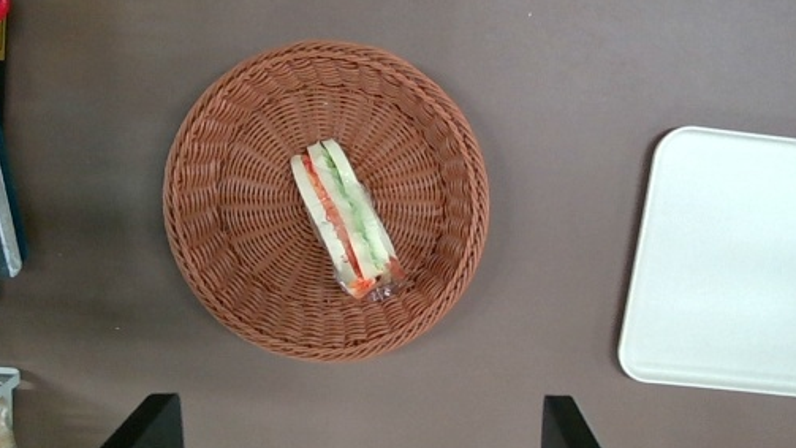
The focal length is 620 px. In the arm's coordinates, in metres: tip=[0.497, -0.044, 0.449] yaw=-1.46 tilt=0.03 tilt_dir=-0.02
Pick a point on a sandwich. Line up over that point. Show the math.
Sandwich: pixel (347, 220)
Going straight down, the gripper lands at: (396, 198)
Offset right in the image ~ -0.039 m
Offset up in the image ~ -0.007 m
Image right, in the arm's axes = (cos(yaw), sin(yaw)) = (cos(-1.46), sin(-1.46)) = (0.111, -0.994)
Image up, in the arm's axes = (-sin(yaw), cos(yaw)) = (0.994, 0.111)
Move = offset right * image right + offset up * image up = -0.039 * (0.111, -0.994) + (-0.007) * (0.994, 0.111) = (-0.011, 0.038) m
New position = tip + move = (0.497, -0.044) + (-0.011, 0.038) = (0.486, -0.006) m
Length of the move = sqrt((-0.011)**2 + 0.038**2) = 0.040 m
Lined up to begin with (within 0.02 m)? 0.040 >= 0.02, so no
